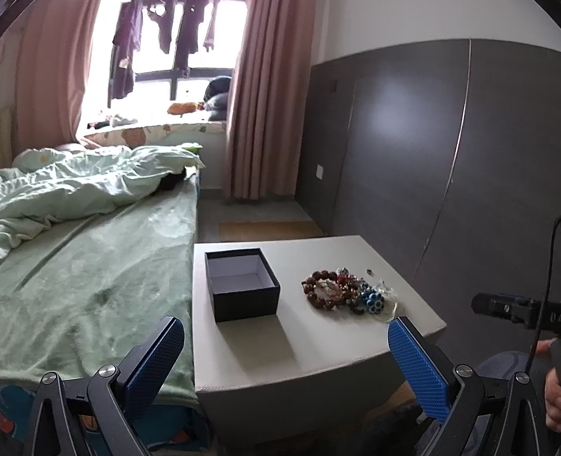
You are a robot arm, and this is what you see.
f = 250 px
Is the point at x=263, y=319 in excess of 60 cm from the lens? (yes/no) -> No
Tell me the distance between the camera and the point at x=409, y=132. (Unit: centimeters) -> 82.9
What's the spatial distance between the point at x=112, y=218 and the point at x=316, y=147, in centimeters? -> 138.3
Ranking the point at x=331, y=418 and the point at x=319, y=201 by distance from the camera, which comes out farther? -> point at x=319, y=201
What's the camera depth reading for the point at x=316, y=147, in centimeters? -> 163.8
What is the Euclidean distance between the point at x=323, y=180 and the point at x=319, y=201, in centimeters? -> 15.8
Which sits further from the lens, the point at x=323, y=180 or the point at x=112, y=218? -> point at x=323, y=180
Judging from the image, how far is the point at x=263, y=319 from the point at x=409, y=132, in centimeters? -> 88.8
